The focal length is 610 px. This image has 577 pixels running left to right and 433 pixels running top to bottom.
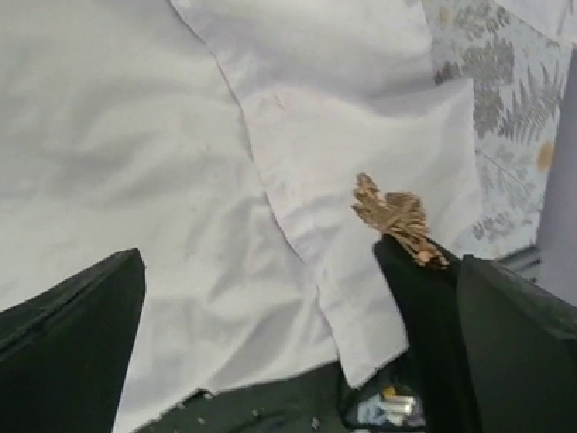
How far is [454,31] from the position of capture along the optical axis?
0.553 meters

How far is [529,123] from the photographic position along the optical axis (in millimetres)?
708

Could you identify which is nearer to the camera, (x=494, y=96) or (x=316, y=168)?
(x=316, y=168)

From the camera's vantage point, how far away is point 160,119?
0.353 m

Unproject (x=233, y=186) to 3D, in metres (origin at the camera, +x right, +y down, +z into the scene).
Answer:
(-0.037, -0.020, 0.411)

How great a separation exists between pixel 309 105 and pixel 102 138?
0.137 metres

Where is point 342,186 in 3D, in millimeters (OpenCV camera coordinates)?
(43, -24, 485)

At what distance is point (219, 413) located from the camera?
47.6 centimetres

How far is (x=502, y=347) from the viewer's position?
11.7 centimetres

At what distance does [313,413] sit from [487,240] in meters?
0.304

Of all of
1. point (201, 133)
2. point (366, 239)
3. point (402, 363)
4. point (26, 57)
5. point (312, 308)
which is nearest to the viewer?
point (26, 57)

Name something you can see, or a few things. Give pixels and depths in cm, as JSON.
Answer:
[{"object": "brooch", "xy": [397, 219], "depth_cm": 19.9}]

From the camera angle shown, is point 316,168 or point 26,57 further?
point 316,168

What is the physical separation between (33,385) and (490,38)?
1.962ft

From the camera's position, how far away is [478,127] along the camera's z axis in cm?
63.0

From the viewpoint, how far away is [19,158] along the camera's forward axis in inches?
12.36

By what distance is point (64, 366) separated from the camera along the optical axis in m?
0.103

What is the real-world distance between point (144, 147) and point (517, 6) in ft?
1.475
